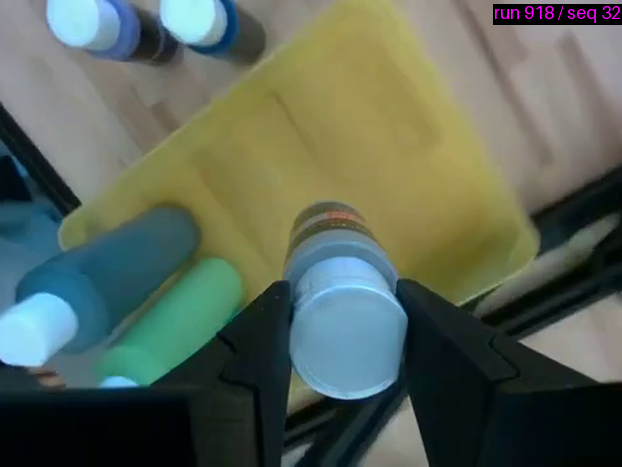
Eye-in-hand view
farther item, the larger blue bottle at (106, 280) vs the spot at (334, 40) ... The spot at (334, 40).
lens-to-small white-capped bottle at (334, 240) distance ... 115 mm.
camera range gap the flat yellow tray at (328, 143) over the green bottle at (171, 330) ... 64 mm.
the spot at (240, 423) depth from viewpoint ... 52 mm.
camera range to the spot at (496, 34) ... 270 mm.
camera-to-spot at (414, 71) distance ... 284 mm.
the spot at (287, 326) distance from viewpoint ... 85 mm.
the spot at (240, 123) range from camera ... 308 mm.
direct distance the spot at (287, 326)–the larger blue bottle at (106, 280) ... 167 mm.
